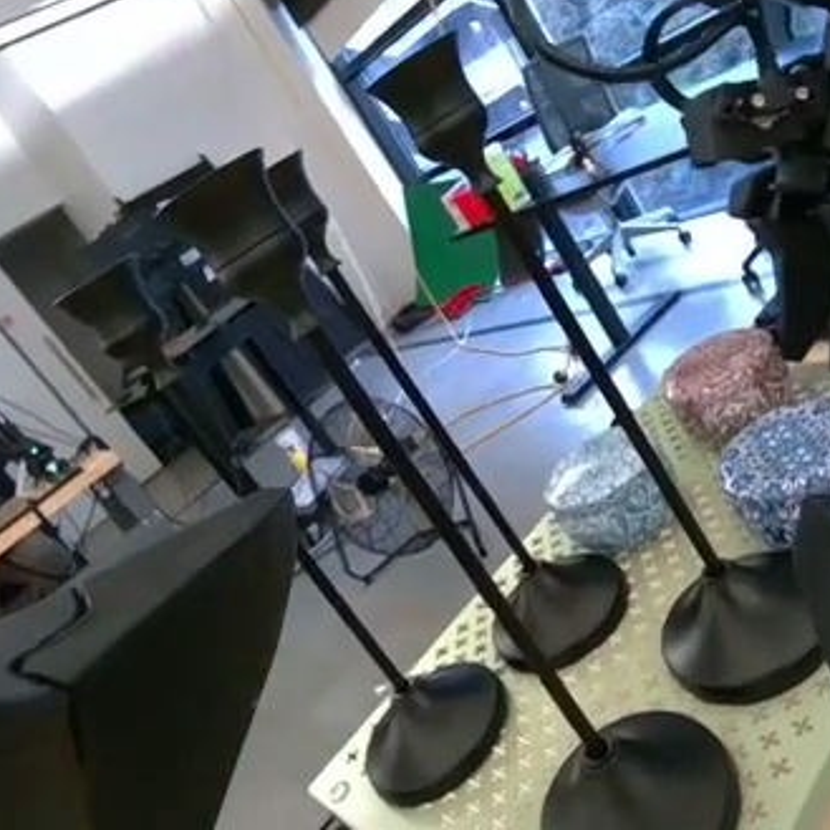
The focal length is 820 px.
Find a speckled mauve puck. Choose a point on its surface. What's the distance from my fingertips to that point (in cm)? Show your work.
Where the fingertips would meet: at (542, 526), depth ≈ 11.0 cm
Speckled mauve puck: at (725, 384), depth ≈ 40.6 cm
Ahead = object depth − fingertip depth = 40.6 − 11.0 = 29.6 cm
Right of the fingertips ≈ 11.8 cm
Down from the fingertips ≈ -1.9 cm
Total distance = √(ahead² + right² + down²) = √(29.6² + 11.8² + (-1.9)²) = 31.9 cm
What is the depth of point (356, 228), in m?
5.001
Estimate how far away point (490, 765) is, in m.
0.326
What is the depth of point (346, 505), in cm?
296.2
